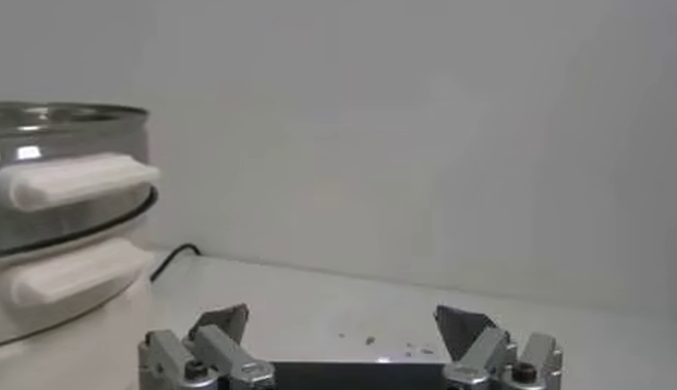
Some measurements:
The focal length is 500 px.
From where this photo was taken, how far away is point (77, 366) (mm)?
About 333 mm.
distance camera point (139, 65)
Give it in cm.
About 66.9 cm.
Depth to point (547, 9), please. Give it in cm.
About 52.1 cm.
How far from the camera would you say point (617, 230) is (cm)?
About 55.0 cm.
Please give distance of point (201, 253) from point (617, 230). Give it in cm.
About 52.8 cm.
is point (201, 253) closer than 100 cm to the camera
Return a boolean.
True
